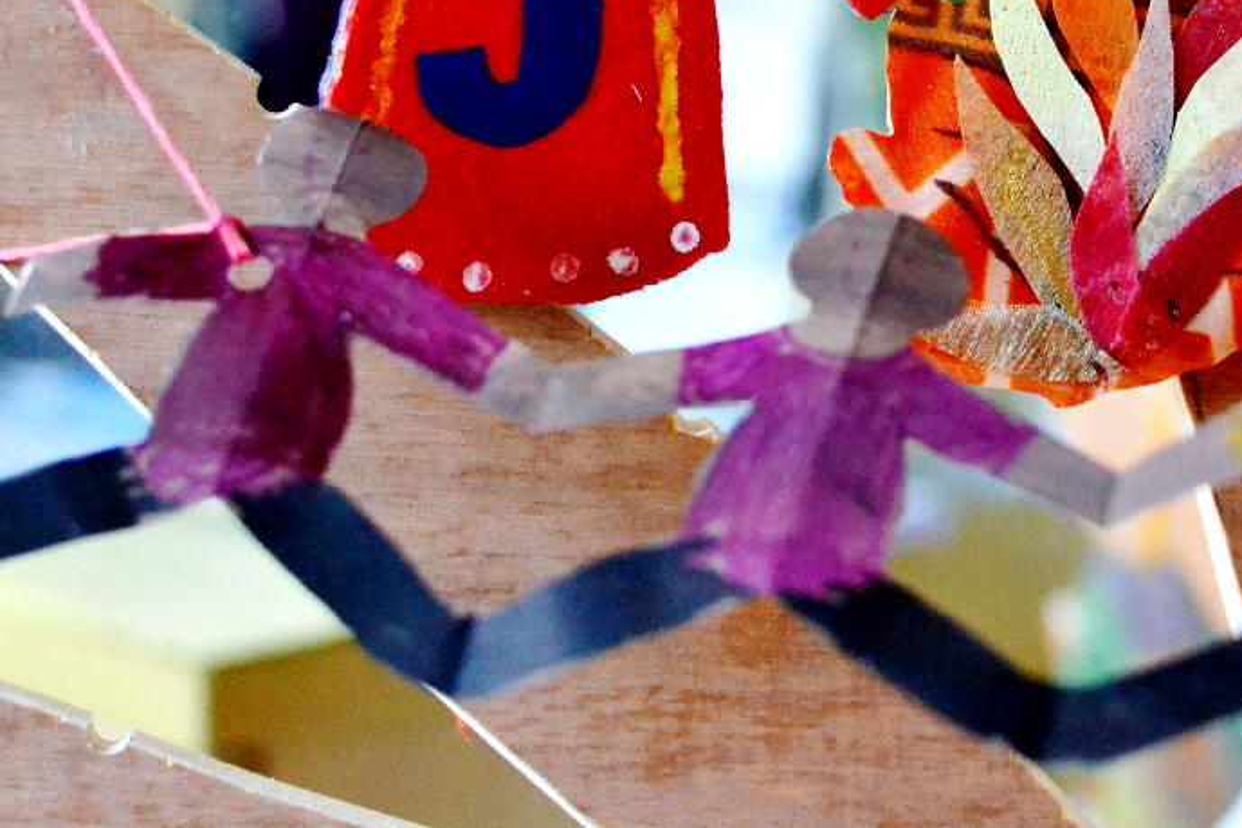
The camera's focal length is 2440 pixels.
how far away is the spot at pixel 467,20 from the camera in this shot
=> 33 centimetres from the camera.
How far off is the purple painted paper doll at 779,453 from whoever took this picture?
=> Somewhere near 30 centimetres.
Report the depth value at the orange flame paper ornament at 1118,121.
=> Depth: 34 centimetres.
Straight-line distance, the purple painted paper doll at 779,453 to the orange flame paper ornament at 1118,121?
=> It's about 8 centimetres.
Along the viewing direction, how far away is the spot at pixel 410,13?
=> Somewhere near 33 centimetres.
